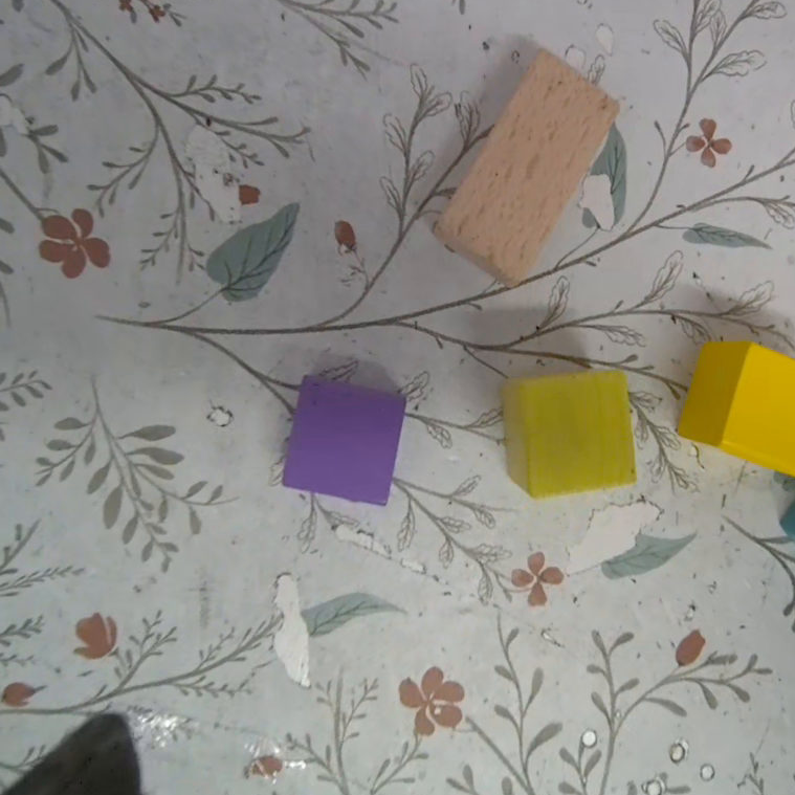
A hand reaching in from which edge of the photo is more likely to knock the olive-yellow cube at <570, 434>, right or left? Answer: right
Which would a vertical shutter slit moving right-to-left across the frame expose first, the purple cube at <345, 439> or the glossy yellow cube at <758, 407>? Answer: the glossy yellow cube
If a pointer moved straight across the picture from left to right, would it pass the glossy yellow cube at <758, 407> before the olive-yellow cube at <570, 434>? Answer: no
